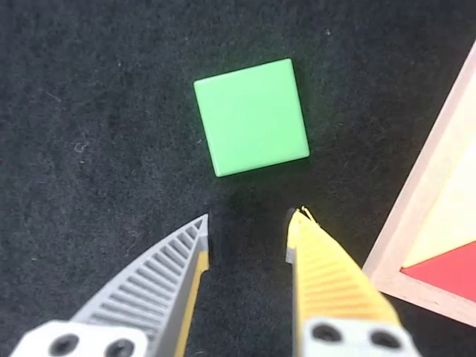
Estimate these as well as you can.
Estimate the camera's range to the green square. (Unit: centimetres) Just the number.
11.9
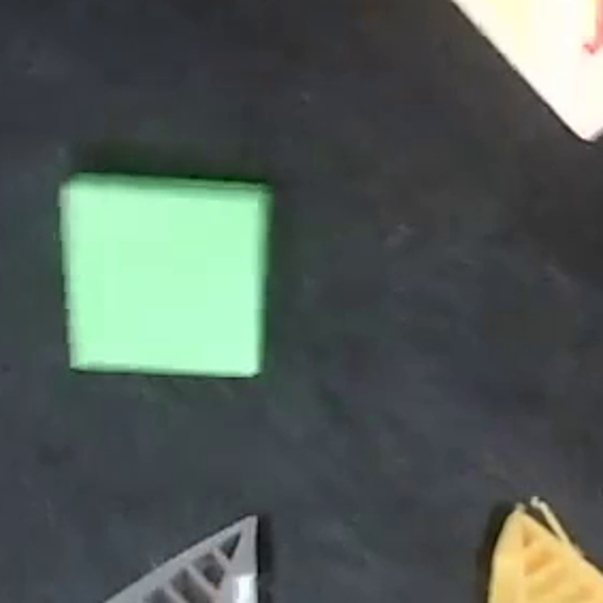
Estimate the camera's range to the green square. (Unit: centimetres) Just the number.
17.5
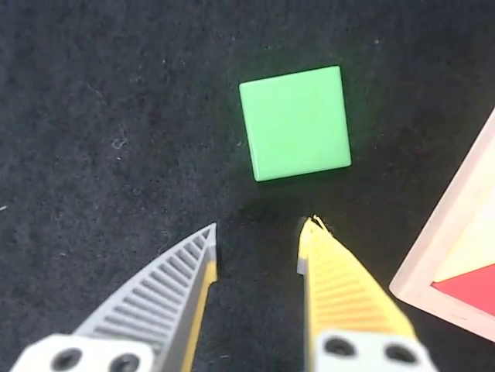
Estimate the camera's range to the green square. (Unit: centimetres) Just the number.
12.3
